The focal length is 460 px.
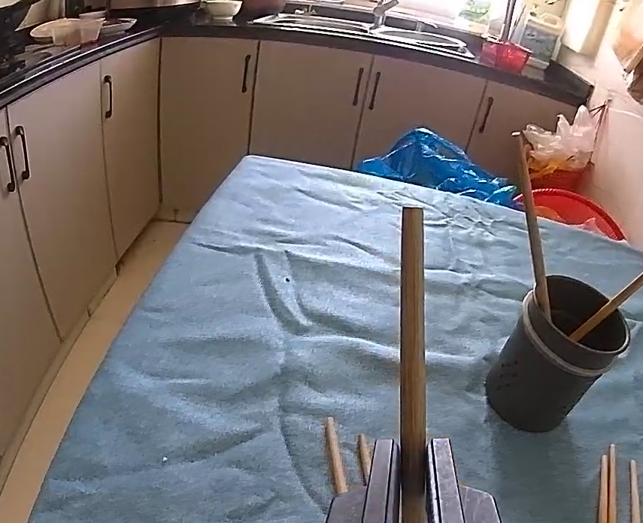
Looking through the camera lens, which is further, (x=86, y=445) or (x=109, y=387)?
(x=109, y=387)

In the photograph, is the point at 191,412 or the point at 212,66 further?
the point at 212,66

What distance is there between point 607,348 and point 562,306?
1.88 inches

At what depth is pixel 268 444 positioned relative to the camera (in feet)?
0.946

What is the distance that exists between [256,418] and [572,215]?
93.7 centimetres

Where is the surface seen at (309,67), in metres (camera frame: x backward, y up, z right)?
(-1.407, 0.627, -0.061)

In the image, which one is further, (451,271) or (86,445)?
(451,271)

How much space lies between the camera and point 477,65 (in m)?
1.316

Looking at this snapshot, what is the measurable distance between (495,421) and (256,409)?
7.16 inches

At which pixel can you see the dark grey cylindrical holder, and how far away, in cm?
(556, 363), 26.8 cm

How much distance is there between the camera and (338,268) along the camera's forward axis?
1.488ft

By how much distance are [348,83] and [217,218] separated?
3.517ft

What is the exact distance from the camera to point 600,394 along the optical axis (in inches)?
13.85

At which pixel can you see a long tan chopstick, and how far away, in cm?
(411,344), 11.2 cm

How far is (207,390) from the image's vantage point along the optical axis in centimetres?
31.8

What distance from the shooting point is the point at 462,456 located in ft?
0.962

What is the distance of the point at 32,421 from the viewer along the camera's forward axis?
1019mm

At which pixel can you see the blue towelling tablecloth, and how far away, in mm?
(237, 374), 333 mm

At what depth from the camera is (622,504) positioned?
0.847 ft

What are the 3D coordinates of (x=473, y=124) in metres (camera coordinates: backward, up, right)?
(-1.419, 0.463, 0.477)
